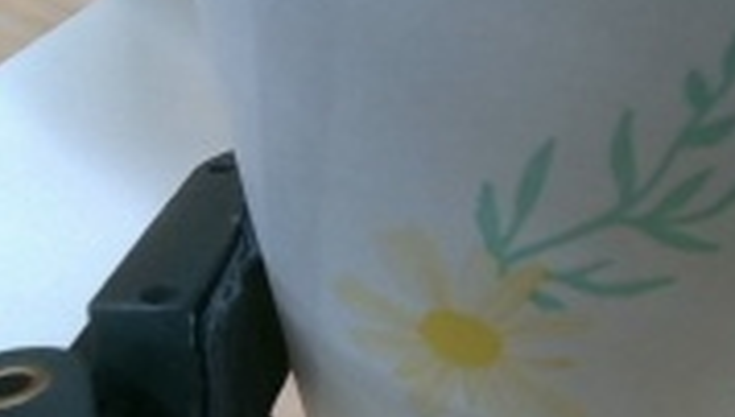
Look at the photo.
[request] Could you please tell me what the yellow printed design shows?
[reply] A daisy-like flower
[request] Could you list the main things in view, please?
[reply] There is a white, cup-like object with a yellow flower and green leaves on it, a black gripper part, and a pale surface behind them.
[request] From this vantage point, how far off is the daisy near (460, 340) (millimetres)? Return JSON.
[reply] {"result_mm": 66}
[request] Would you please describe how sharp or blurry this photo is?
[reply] The photo is rather soft and blurry, with little fine detail.
